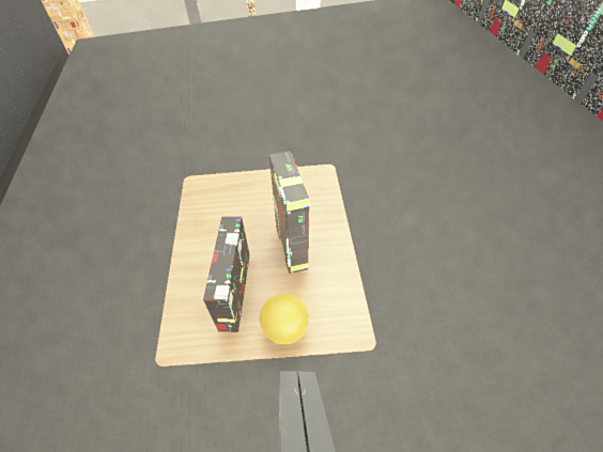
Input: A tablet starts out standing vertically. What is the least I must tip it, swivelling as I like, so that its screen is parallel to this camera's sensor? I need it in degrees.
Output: 49
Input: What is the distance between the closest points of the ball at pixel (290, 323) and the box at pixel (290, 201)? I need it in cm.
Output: 5.1
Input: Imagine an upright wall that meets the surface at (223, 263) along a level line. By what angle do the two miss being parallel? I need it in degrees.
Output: 90
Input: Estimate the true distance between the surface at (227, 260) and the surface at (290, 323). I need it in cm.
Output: 9.8
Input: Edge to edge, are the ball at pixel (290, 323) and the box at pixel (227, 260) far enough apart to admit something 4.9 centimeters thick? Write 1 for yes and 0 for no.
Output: 0
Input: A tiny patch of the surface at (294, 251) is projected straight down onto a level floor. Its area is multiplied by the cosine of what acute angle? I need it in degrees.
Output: 90
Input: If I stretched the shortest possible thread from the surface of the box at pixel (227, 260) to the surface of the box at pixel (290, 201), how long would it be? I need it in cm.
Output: 4.6
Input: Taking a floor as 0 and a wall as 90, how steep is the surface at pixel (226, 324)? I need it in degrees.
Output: 90
